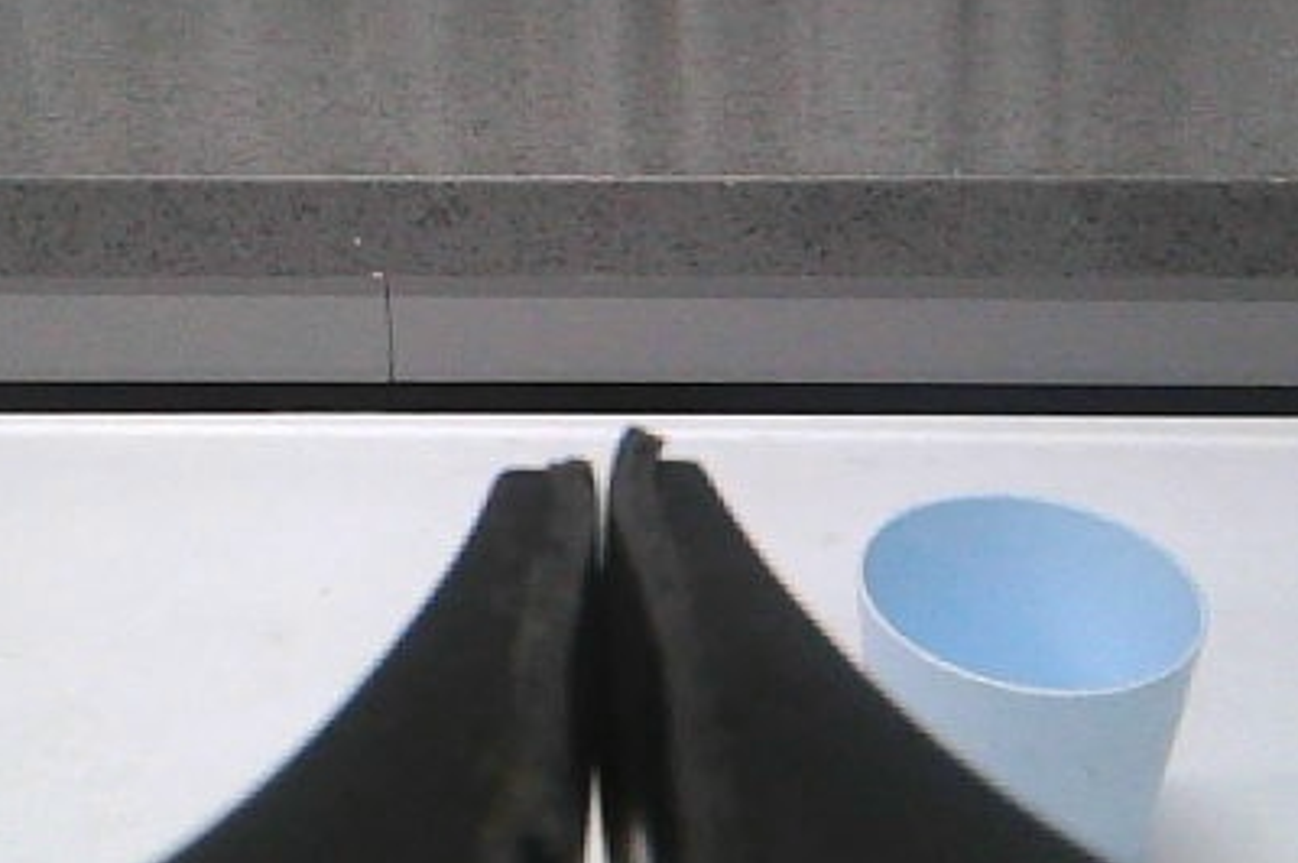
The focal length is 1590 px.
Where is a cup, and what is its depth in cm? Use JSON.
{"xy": [1030, 627], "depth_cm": 39.2}
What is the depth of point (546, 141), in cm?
60.4
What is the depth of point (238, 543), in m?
0.512
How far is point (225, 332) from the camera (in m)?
0.591
